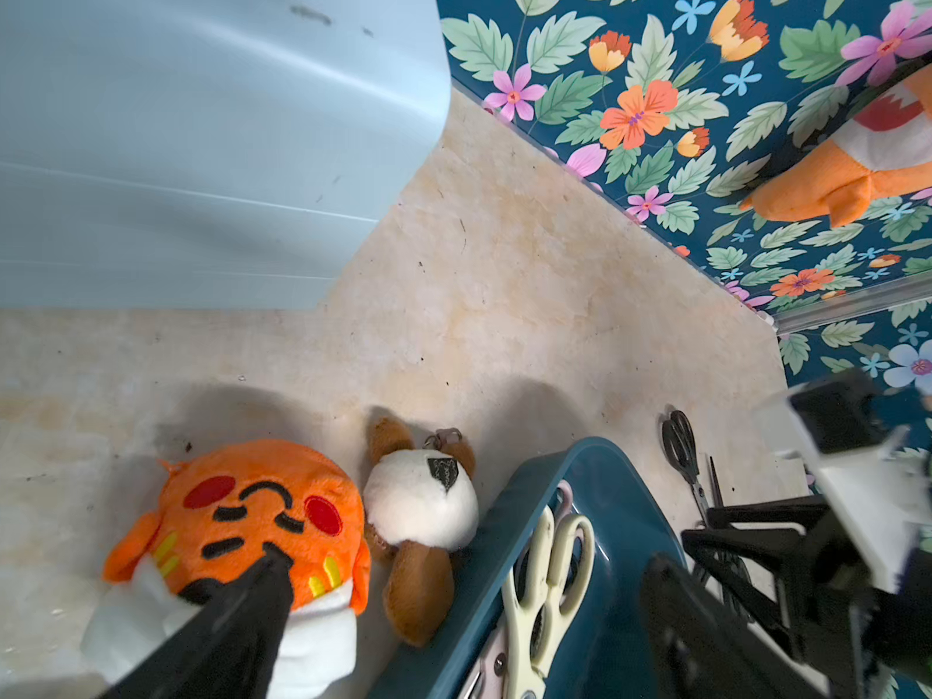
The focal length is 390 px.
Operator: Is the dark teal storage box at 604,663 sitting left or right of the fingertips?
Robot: The answer is right.
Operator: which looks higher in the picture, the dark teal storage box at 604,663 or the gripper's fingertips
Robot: The gripper's fingertips are higher in the picture.
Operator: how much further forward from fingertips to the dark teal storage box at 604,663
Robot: Around 3.8 inches forward.
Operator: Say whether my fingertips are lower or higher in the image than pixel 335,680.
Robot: In the image, the fingertips appear higher than pixel 335,680.
